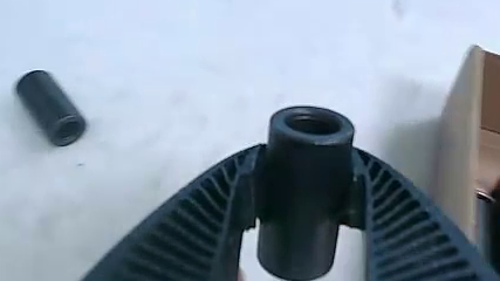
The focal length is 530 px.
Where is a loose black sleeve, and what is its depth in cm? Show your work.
Location: (50, 108)
Opposite edges: (24, 74), (74, 141)
Span in pixels = √((74 − 24)² + (141 − 74)²) = 84 px
Actual span ≈ 4.1 cm
Distance from the camera = focal length × actual span ÷ span in pixels = 530 × 4.1 ÷ 84 = 25.9 cm
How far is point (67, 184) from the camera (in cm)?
22.7
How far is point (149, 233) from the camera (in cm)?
9.7
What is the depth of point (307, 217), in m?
0.126
